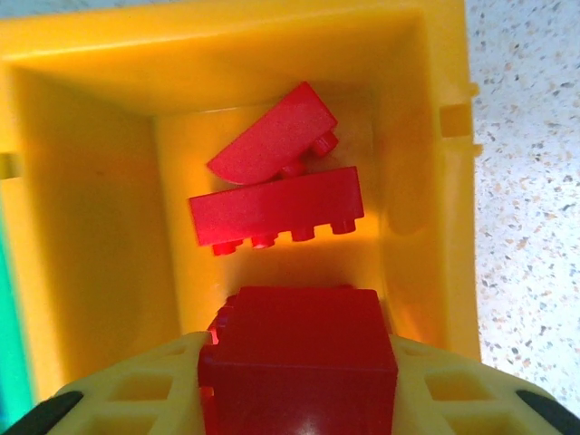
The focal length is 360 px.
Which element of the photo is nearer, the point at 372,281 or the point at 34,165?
the point at 34,165

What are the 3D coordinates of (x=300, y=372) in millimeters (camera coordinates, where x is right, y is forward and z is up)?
(2, 69, -29)

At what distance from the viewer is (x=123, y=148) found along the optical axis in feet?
0.439

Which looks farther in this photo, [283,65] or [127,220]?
[127,220]

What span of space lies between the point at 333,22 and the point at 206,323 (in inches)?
5.45

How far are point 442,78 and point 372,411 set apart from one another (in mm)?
73

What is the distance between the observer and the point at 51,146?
96 millimetres

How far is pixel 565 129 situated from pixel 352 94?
0.308 feet

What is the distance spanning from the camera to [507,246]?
0.160 meters

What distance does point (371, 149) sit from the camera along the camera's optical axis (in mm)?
156

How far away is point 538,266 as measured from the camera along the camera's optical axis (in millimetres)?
160

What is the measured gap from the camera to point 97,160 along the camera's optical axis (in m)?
0.117

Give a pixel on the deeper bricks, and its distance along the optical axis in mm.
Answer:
(272,217), 131 mm

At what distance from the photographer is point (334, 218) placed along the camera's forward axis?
13.0 centimetres

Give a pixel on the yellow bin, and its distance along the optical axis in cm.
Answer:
[91, 181], 11.2 cm

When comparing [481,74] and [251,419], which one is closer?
[251,419]

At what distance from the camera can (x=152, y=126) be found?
158 mm

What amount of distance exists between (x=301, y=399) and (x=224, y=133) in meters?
0.119

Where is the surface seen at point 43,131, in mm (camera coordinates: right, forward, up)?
(-66, 94, 24)
